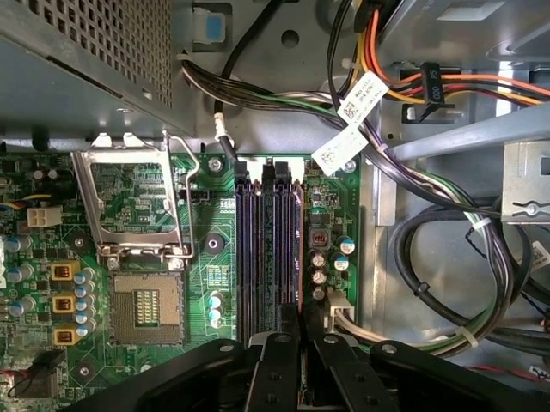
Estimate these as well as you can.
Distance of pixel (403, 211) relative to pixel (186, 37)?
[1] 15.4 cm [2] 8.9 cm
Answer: 1
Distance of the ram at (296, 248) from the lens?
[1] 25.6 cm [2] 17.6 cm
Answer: 2
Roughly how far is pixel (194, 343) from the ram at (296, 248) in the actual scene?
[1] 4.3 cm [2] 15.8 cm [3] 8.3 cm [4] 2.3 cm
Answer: 3
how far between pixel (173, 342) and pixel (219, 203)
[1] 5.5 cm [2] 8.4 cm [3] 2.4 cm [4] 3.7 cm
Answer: 2
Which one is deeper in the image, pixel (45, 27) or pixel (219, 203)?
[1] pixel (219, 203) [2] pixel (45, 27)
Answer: 1
